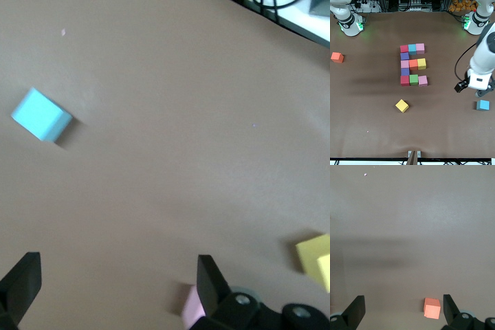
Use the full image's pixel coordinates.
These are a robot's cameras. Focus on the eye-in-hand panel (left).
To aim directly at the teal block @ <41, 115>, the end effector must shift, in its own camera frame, up.
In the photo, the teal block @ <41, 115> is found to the left of the gripper.
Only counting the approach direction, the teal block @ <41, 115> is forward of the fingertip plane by 26.8 cm.
